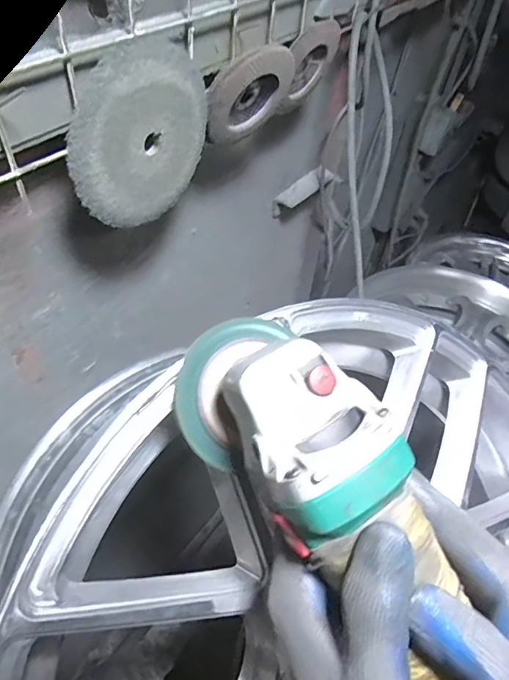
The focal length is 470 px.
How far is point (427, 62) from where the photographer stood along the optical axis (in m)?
0.915

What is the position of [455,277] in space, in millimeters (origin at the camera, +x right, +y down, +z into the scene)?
(433, -134, 1022)

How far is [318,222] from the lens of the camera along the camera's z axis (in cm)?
78.1

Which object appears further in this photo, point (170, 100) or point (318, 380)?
point (170, 100)

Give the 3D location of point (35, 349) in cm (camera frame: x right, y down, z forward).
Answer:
(-20.7, 0.9, 44.7)

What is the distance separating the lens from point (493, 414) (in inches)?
17.75

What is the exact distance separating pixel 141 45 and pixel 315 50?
0.221 metres

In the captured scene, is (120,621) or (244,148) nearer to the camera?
(120,621)

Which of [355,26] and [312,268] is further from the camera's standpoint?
[312,268]

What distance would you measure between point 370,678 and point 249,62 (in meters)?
0.396

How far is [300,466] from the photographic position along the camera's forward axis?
21.2 cm

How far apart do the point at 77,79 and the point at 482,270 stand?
1.309 metres

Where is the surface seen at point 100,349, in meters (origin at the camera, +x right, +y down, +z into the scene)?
(-0.173, 0.010, 0.530)

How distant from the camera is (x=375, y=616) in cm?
19.7

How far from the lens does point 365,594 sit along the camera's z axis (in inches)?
7.86

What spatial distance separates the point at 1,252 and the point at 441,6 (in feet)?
2.683

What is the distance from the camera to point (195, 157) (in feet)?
1.315

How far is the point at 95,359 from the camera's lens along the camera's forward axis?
53.1 centimetres

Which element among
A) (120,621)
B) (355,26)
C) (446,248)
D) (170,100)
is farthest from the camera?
(446,248)

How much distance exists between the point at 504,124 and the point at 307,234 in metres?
0.969

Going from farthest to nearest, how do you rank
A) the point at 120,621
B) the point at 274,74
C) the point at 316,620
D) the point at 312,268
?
the point at 312,268, the point at 274,74, the point at 120,621, the point at 316,620

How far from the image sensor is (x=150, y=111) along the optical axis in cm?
33.3

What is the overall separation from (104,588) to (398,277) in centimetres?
91.6
